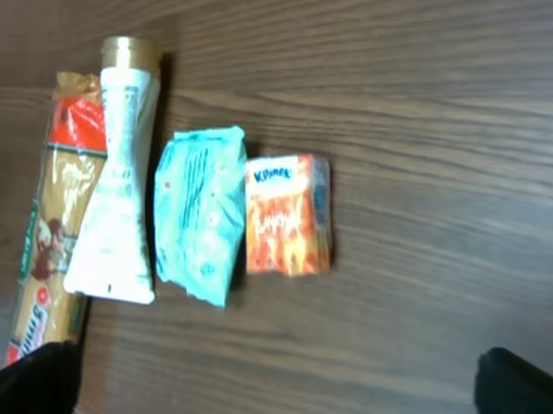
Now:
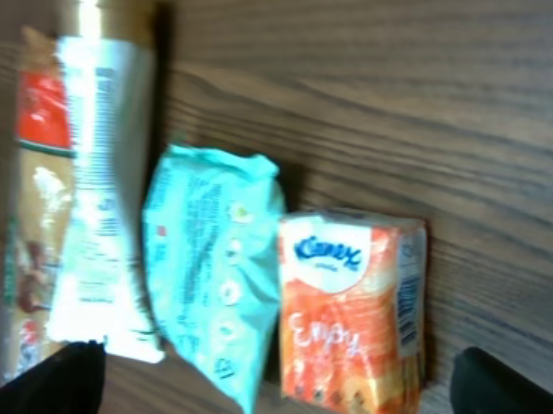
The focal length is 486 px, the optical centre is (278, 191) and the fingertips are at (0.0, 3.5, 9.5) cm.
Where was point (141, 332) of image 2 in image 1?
[140, 276]
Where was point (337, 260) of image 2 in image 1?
[279, 177]
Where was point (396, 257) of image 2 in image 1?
[312, 170]
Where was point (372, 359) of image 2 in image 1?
[301, 229]
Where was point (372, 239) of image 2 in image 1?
[298, 161]
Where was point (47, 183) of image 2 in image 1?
[73, 174]
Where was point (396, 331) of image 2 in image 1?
[314, 214]
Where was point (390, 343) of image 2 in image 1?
[310, 220]
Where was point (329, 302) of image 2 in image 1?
[275, 202]
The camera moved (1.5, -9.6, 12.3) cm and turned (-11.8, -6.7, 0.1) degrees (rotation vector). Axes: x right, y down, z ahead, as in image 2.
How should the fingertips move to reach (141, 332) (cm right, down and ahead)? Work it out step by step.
In image 1: (140, 276)
Lens distortion: small
Without the rotation = (140, 276) rotated by (11.8, 6.7, -0.1) degrees = (201, 174)
Parallax in y = 174 - 332 = -158 px
Pixels from centre = 174 - 191 = -17 px
Depth = (focal length × move down - pixels from centre × move ahead) / parallax = (486 × (-9.6) - (-17) × 12.3) / (-158) = (-4665.6 - (-209.1)) / (-158) = -4456.5 / (-158) = 28.2 cm
Right of the camera = (x - centre x) × depth / focal length = (141 - 278) × 28.2 / 486 = -7.9 cm
Down from the camera = (y - centre y) × depth / focal length = (332 - 191) × 28.2 / 486 = 8.2 cm
Offset = (right, down, depth) - fingertips = (-7.9, 8.2, 28.2) - (0.0, 3.5, 9.5) = (-7.9, 4.7, 18.7) cm
Between the fingers? no
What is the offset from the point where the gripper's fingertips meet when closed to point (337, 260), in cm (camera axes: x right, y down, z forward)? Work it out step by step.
In image 1: (279, 177)
Lens distortion: small
Without the rotation = (279, 177) rotated by (11.8, 6.7, -0.1) degrees = (337, 74)
Parallax in y = 74 - 260 = -186 px
Pixels from centre = 74 - 191 = -117 px
Depth = (focal length × move down - pixels from centre × move ahead) / parallax = (486 × (-9.6) - (-117) × 12.3) / (-186) = (-4665.6 - (-1439.1)) / (-186) = -3226.5 / (-186) = 17.3 cm
Right of the camera = (x - centre x) × depth / focal length = (337 - 278) × 17.3 / 486 = 2.1 cm
Down from the camera = (y - centre y) × depth / focal length = (260 - 191) × 17.3 / 486 = 2.5 cm
Offset = (right, down, depth) - fingertips = (2.1, 2.5, 17.3) - (0.0, 3.5, 9.5) = (2.1, -1.0, 7.8) cm
Between the fingers? no
